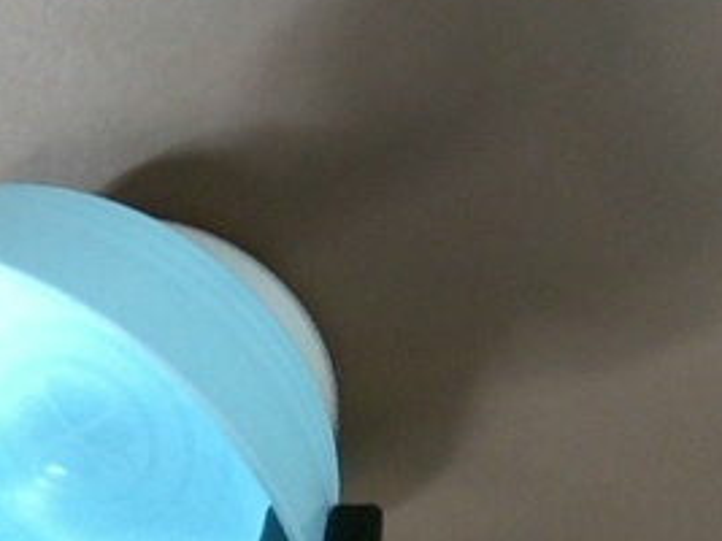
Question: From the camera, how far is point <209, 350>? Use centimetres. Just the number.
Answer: 14.3

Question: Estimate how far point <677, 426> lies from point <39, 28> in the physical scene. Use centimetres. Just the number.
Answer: 19.1

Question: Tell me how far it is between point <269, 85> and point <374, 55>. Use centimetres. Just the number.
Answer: 2.8

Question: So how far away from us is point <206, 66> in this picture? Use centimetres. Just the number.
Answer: 25.6

